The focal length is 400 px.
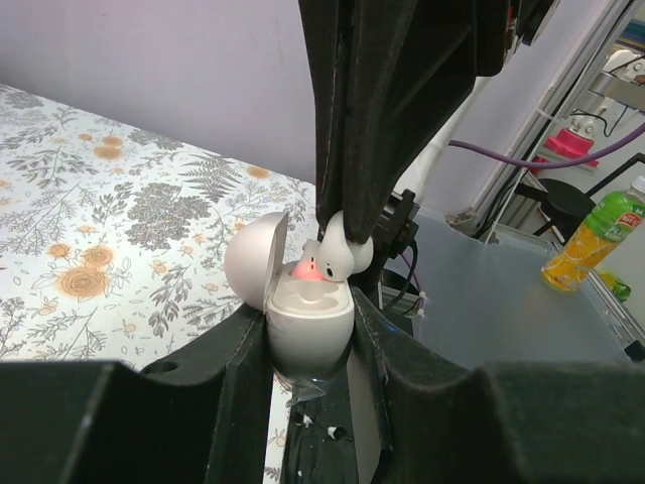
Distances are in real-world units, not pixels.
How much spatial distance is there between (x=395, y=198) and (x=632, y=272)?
251.4 cm

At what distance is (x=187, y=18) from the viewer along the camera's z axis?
627 millimetres

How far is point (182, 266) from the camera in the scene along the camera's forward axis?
18.29 inches

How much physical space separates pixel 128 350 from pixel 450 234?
0.589 m

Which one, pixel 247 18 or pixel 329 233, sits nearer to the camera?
pixel 329 233

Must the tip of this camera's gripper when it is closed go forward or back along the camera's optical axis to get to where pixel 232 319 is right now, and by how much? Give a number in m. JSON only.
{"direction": "back", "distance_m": 0.046}

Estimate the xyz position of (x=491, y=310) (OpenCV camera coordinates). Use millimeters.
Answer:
(266, 97, 591)

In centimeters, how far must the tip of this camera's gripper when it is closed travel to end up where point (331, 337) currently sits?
5.0

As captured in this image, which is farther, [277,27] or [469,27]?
[277,27]

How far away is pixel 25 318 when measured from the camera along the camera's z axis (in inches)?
13.91

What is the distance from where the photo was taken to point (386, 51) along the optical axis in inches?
4.20

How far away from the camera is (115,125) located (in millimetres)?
677

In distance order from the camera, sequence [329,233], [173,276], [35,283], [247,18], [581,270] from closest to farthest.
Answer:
1. [329,233]
2. [35,283]
3. [173,276]
4. [247,18]
5. [581,270]

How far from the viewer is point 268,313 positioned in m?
0.105

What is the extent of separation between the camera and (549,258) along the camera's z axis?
2.590ft

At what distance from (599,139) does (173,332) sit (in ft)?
5.452

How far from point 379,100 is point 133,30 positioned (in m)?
0.692

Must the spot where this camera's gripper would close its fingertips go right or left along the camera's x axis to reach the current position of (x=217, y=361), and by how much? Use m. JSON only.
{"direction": "left", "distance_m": 0.018}

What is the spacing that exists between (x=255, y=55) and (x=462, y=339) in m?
0.543

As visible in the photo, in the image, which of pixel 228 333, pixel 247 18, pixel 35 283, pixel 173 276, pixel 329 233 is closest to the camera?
pixel 228 333

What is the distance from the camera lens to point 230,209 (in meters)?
0.586

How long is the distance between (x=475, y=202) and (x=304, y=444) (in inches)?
23.38

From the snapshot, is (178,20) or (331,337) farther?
(178,20)

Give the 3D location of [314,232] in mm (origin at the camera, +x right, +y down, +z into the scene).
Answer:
(1, -20, 607)

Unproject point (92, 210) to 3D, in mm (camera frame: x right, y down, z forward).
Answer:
(-279, -44, 492)

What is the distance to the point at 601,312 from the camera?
27.12 inches

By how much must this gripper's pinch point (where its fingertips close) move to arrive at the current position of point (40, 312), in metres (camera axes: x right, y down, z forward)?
(-0.252, 0.044, 0.213)
